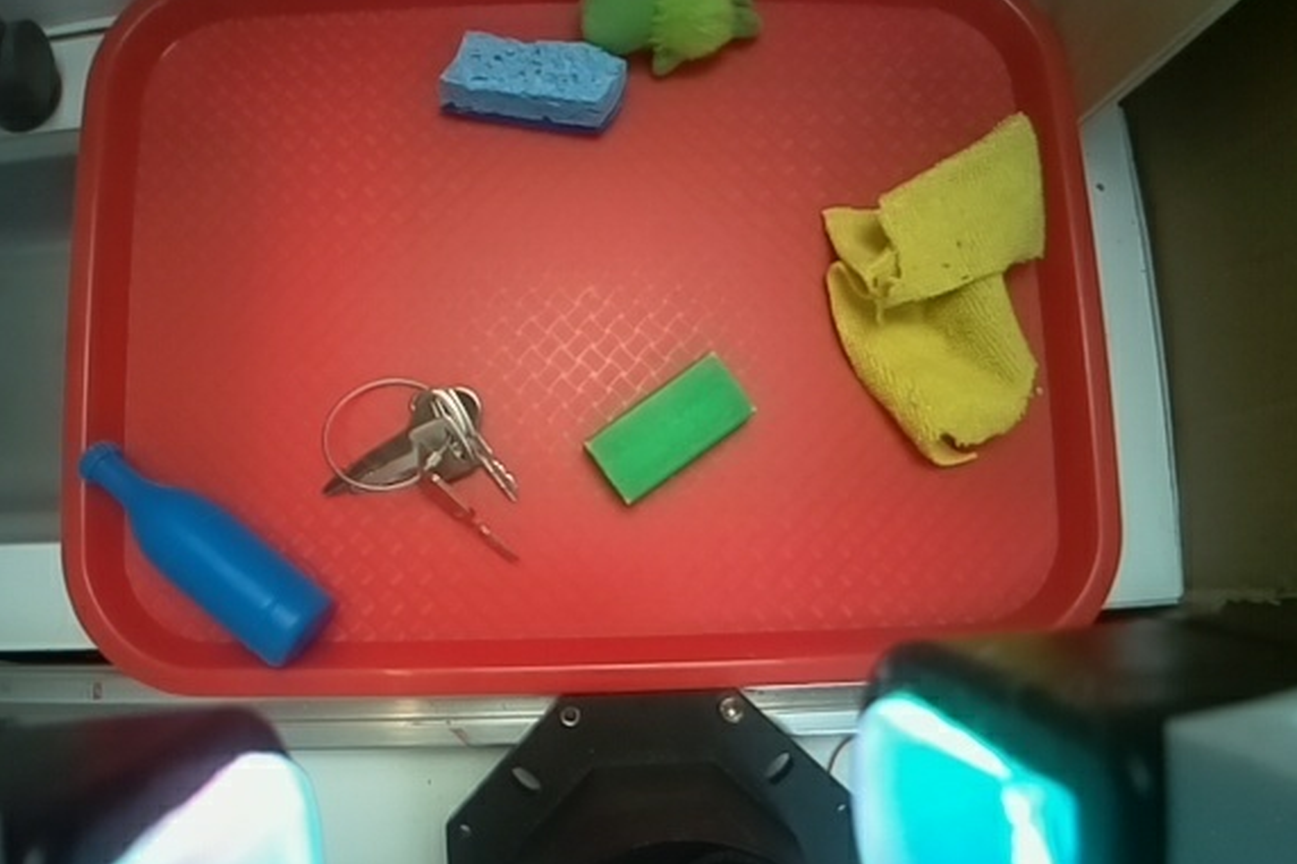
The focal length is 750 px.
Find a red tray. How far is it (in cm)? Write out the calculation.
Position in the image: (293, 232)
Edges: (72, 326), (1099, 308)
Apparent size = √((1099 - 72)² + (326 - 308)²) = 1027 px
Actual size ≈ 40.4 cm
Depth = focal length × actual size / apparent size = 750 × 40.4 / 1027 = 29.5 cm
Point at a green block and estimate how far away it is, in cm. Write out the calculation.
Position in the image: (670, 425)
Edges: (603, 477), (735, 381)
Apparent size = √((735 - 603)² + (477 - 381)²) = 163 px
Actual size ≈ 6.1 cm
Depth = focal length × actual size / apparent size = 750 × 6.1 / 163 = 28.1 cm
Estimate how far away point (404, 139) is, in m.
0.301
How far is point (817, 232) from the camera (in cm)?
30.1
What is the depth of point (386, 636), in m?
0.286
